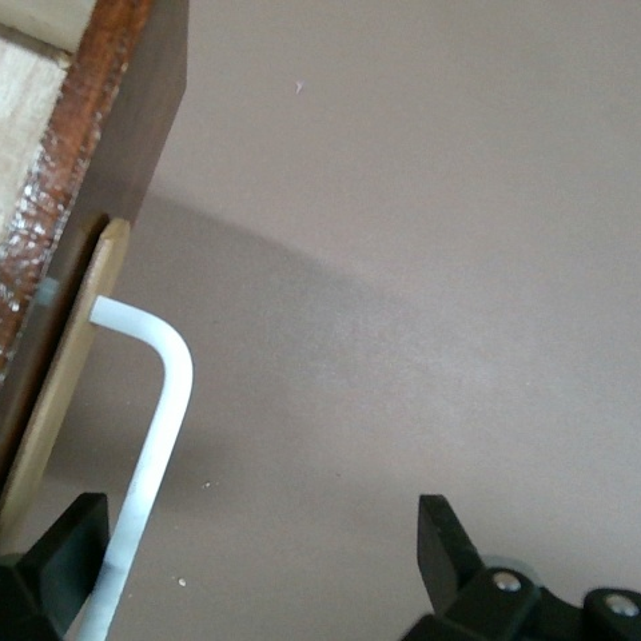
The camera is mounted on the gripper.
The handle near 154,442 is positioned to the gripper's left.
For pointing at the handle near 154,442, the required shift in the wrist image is up.
